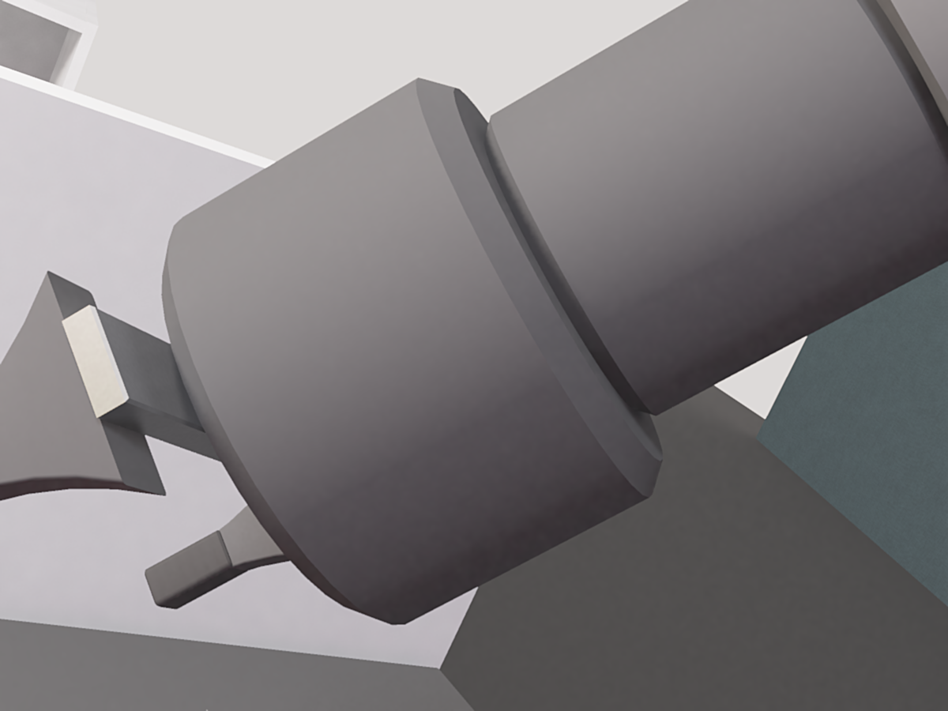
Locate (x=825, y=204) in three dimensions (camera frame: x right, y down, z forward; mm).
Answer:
(54, -23, 228)

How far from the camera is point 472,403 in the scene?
22.6 centimetres

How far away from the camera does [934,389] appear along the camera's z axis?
4.327 meters

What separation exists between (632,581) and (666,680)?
1.499ft

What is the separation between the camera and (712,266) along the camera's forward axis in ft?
0.759

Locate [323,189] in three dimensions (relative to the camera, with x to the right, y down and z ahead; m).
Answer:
(-0.024, -0.027, 0.238)

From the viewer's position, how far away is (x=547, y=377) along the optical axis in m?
0.224

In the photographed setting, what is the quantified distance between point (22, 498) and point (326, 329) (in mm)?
285

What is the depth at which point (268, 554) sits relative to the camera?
31.7 cm

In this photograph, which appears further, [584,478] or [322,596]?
[322,596]

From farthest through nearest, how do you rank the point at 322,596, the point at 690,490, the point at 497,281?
the point at 690,490 > the point at 322,596 > the point at 497,281

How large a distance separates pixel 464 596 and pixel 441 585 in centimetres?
35.3

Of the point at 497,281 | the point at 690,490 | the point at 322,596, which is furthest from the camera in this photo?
the point at 690,490

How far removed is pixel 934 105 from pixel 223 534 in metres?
0.175

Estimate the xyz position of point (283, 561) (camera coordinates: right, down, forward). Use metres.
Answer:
(-0.042, 0.045, 0.323)

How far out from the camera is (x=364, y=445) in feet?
0.749

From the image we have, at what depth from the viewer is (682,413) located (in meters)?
4.949

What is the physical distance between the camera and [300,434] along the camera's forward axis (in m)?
0.229

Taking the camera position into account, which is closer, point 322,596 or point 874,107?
point 874,107

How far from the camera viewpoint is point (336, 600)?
0.249 metres

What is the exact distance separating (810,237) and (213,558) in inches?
6.07

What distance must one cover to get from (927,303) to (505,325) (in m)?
4.486
